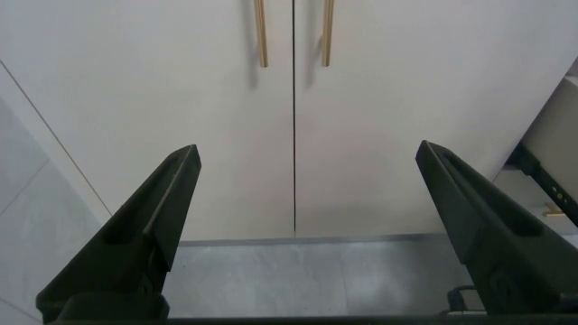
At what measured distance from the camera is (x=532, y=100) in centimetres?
40.5

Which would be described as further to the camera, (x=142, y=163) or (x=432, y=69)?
(x=142, y=163)

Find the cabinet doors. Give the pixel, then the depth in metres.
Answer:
[388,135], 0.441 metres

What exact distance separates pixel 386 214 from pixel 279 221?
20.8cm

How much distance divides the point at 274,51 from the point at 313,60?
4.9 centimetres

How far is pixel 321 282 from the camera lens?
67.2 centimetres

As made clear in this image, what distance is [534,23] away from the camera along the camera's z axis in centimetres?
33.4

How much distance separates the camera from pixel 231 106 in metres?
0.40

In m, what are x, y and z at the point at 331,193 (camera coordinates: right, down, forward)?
(0.078, 0.049, 0.529)

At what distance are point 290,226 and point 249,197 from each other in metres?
0.12

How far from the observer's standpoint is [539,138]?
0.46 m

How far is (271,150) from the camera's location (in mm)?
457

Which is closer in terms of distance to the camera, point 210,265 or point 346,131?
point 346,131

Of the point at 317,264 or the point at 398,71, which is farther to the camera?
the point at 317,264

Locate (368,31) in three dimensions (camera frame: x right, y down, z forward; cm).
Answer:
(9.1, -15.3, 33.5)

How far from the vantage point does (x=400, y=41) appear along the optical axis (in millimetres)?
344

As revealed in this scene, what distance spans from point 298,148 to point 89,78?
0.965 ft

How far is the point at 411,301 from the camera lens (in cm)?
64.6
